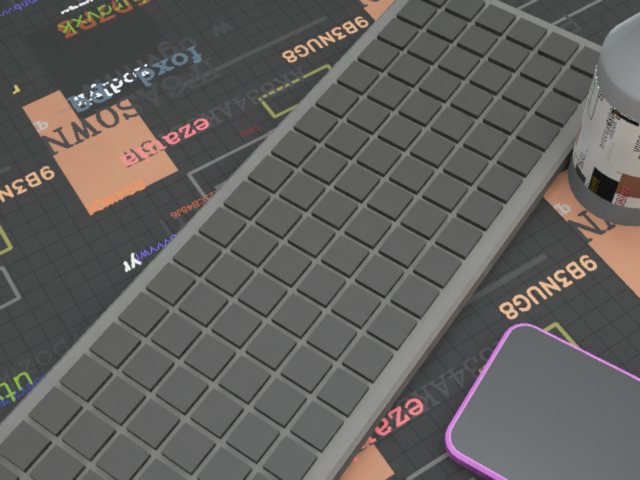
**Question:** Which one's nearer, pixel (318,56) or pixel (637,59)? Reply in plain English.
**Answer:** Looking at pixel (318,56) and pixel (637,59), what sits nearer the lens is pixel (637,59).

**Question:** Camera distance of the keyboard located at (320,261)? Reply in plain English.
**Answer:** The keyboard located at (320,261) is at a depth of 479 millimeters.

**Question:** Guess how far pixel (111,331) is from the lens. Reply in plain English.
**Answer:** From the look of it, pixel (111,331) is 458 millimeters from the camera.

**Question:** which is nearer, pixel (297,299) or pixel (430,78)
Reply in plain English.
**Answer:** Of pixel (297,299) and pixel (430,78), nearest the camera position is pixel (297,299).

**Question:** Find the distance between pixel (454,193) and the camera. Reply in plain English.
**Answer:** Pixel (454,193) is at a depth of 494 millimeters.

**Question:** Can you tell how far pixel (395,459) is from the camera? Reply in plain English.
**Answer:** Relative to the camera, pixel (395,459) sits at a depth of 439 millimeters.

